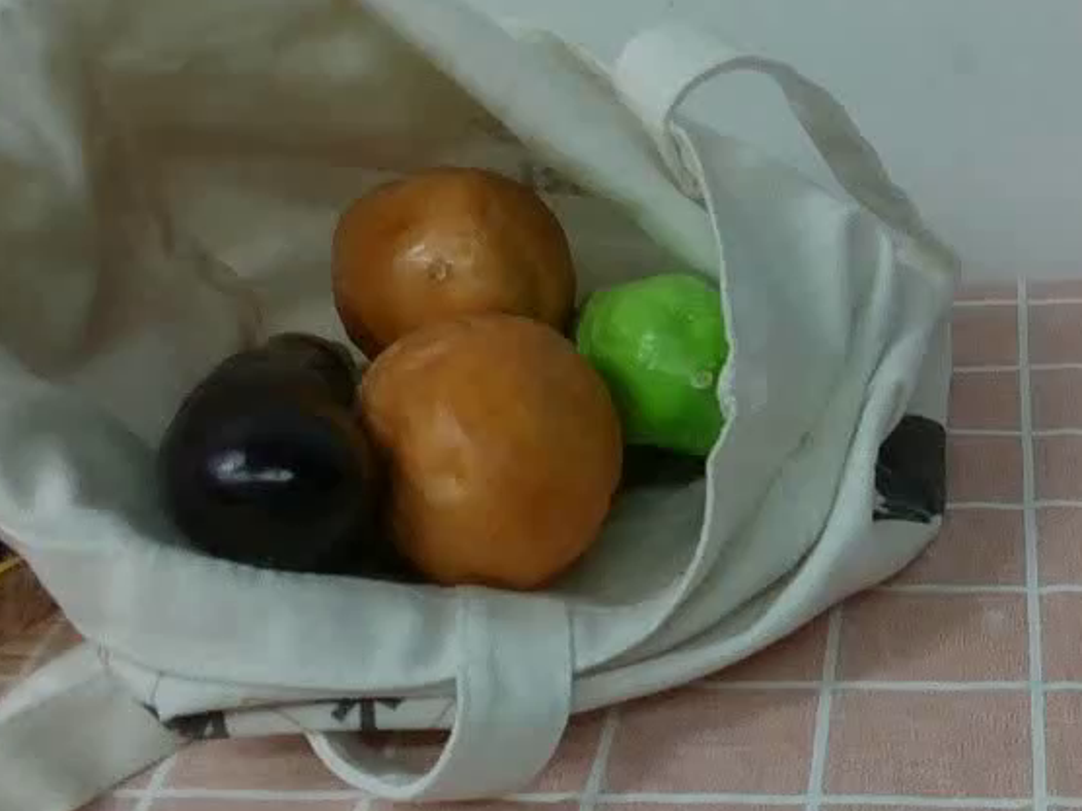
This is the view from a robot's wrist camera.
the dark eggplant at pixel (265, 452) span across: 0.042 m
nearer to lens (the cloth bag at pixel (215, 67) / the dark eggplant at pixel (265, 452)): the dark eggplant
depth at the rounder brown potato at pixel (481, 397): 0.375 m
